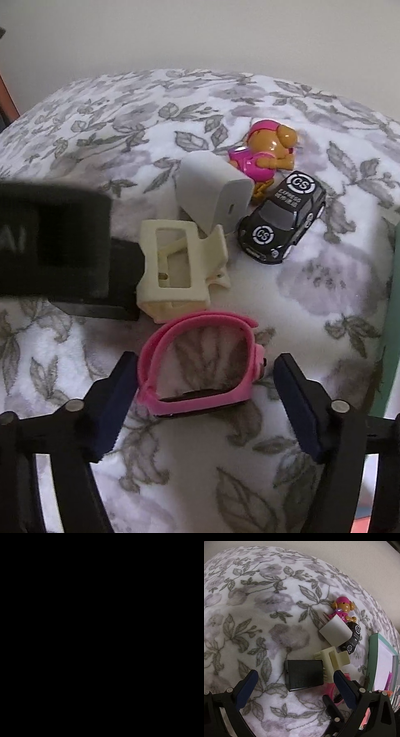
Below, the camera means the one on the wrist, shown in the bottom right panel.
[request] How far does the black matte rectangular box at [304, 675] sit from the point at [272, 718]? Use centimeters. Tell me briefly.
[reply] Somewhere around 9.8 centimetres.
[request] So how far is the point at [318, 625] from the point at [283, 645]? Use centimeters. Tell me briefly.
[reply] 7.5 centimetres
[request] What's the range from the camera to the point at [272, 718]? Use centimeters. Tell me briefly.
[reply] It's about 10.4 centimetres away.
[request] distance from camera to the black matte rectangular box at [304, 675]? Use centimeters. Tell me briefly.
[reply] It's about 11.3 centimetres away.
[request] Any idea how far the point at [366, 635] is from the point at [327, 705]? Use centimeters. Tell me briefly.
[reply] They're about 19.8 centimetres apart.
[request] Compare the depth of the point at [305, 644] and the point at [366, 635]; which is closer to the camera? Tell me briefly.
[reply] the point at [305, 644]
